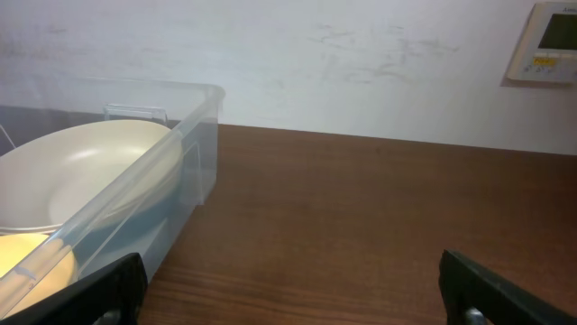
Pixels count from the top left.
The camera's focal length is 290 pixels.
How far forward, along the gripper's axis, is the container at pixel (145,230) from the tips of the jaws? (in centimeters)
16.0 centimeters in the pointing direction.
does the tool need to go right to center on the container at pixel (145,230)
no
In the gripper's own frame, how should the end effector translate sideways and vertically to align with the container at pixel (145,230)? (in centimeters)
The gripper should go 13.9 centimeters to the left and 11.0 centimeters down.
